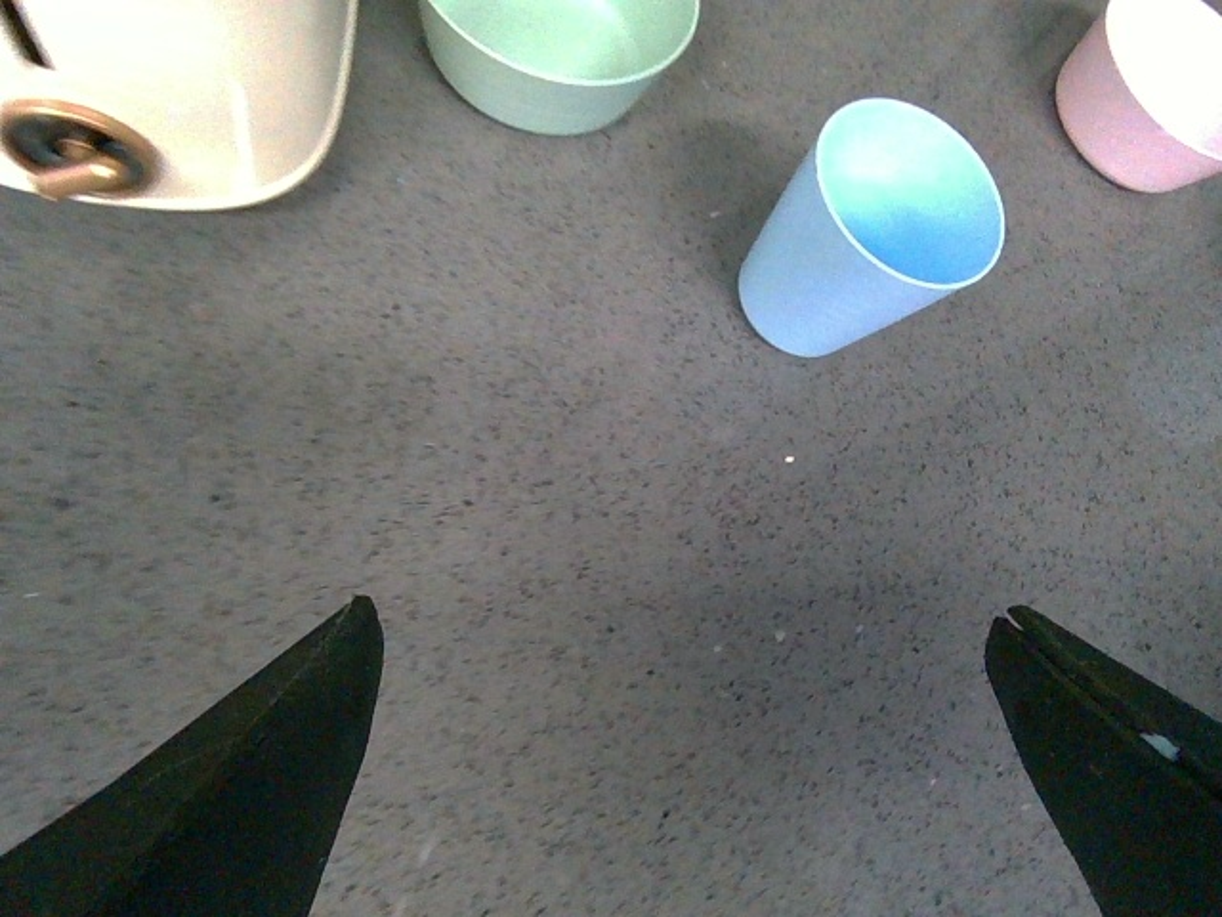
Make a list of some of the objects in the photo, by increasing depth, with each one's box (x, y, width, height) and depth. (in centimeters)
1. blue cup: [739, 99, 265, 258], 30.9 cm
2. light green bowl: [420, 0, 279, 136], 33.6 cm

